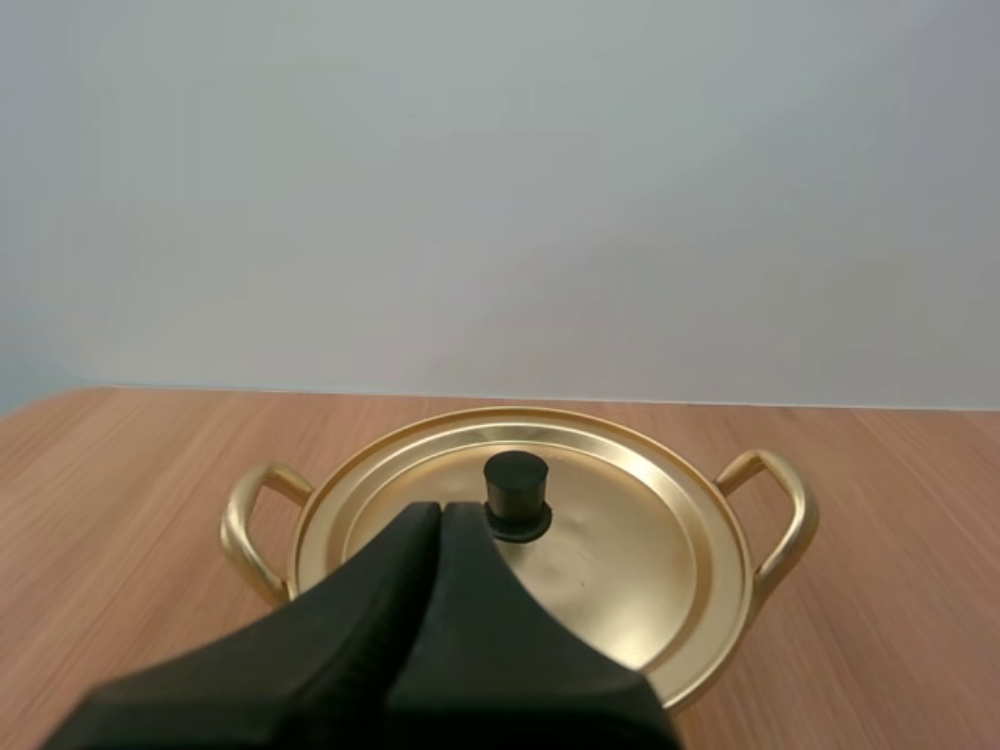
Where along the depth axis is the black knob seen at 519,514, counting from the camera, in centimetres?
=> 21.6 centimetres.
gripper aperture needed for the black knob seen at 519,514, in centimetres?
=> 2.0 centimetres.
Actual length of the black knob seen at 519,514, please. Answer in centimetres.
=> 3.3 centimetres.
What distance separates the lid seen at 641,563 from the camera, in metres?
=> 0.216 metres.
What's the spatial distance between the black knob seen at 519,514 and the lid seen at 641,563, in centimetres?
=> 4.7 centimetres.
